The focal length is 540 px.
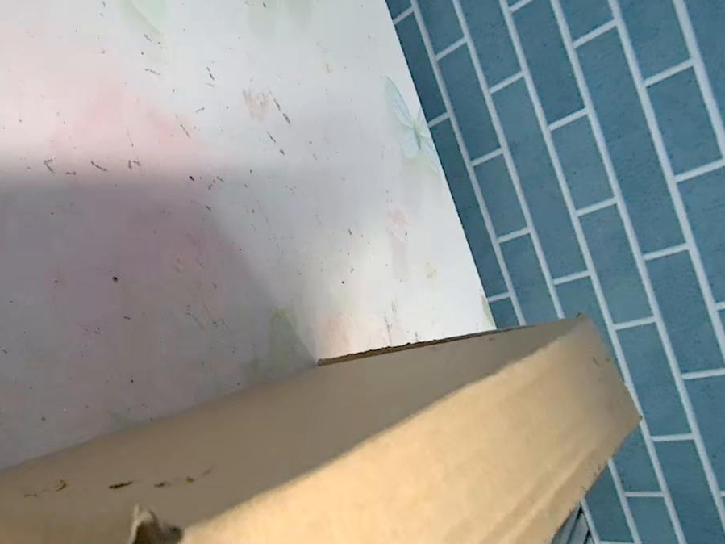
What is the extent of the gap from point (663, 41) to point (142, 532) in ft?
2.326

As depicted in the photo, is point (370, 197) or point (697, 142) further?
point (697, 142)

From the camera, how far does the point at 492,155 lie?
0.756m

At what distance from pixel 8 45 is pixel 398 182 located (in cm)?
40.5

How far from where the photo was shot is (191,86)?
0.365 metres

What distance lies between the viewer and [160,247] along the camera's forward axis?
30.0 centimetres

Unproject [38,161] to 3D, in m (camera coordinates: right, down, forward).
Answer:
(-0.160, -0.054, 0.245)

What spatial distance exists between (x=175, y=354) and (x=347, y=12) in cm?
43.2

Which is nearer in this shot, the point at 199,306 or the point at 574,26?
the point at 199,306

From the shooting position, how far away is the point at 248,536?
0.288 feet

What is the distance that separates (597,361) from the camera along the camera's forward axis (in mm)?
293

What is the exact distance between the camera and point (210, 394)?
0.302 metres

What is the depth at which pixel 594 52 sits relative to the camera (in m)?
0.698

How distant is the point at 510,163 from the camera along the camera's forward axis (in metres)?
0.749

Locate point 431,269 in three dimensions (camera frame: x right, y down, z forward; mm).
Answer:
(61, 2, 607)

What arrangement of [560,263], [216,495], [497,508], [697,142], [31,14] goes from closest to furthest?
[216,495] → [497,508] → [31,14] → [697,142] → [560,263]

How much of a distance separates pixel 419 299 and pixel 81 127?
0.368 m

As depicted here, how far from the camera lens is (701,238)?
691 mm

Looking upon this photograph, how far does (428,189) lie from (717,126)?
25.3 centimetres

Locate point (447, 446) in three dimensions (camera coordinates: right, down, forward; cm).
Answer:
(2.1, 4.4, 15.5)

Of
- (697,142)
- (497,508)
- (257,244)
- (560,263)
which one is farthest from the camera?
(560,263)

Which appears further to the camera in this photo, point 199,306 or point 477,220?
point 477,220

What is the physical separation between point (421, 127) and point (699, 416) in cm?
41.4
